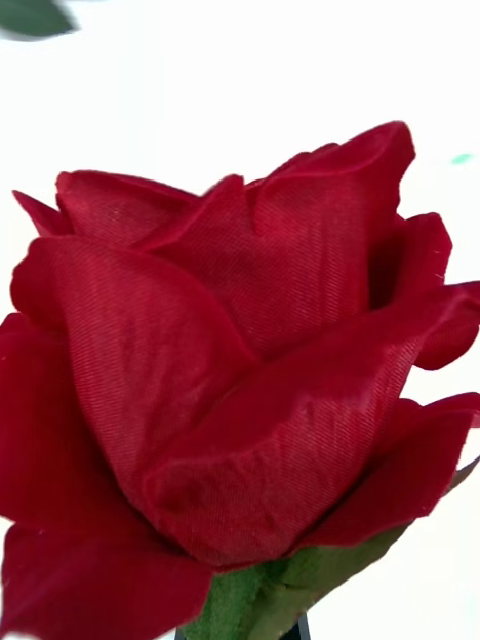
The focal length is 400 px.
true distance point x=35, y=79 to point x=184, y=70 (cm) ... 8.7
measured depth of point x=184, y=70 (cm) ... 23.5
point x=35, y=79 z distance from camera (cm) ... 23.2
